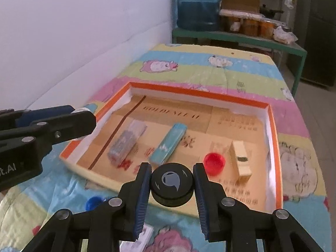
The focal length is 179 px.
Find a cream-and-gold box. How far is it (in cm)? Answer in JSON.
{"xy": [241, 158], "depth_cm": 22.8}
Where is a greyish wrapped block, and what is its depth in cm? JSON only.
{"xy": [126, 141], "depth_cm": 25.4}
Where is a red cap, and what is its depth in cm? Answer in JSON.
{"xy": [214, 161], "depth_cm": 24.0}
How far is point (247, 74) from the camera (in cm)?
48.6
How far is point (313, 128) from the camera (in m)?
1.04
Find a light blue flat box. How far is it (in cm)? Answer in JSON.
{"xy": [168, 144], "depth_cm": 25.8}
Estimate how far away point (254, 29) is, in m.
0.86
